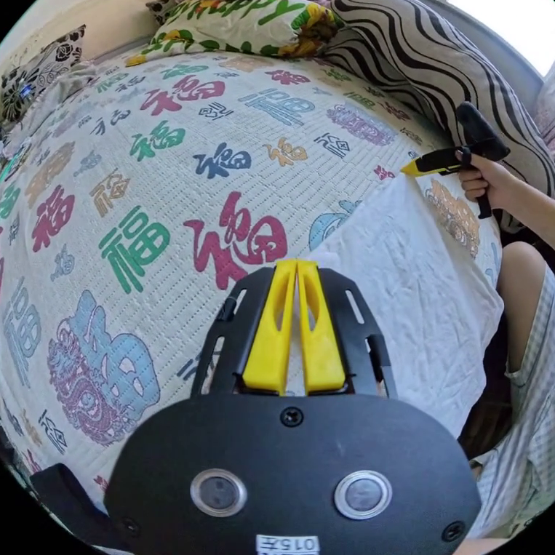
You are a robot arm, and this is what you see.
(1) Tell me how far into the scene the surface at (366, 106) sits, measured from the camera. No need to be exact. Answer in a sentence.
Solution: From where the picture was taken, the surface at (366, 106) is about 489 mm away.
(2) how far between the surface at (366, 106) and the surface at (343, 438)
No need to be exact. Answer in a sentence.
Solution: As the crow flies, the surface at (366, 106) to the surface at (343, 438) is 806 mm.
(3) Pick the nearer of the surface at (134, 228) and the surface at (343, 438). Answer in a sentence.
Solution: Measured from the camera, the closer of the surface at (134, 228) and the surface at (343, 438) is the surface at (343, 438).
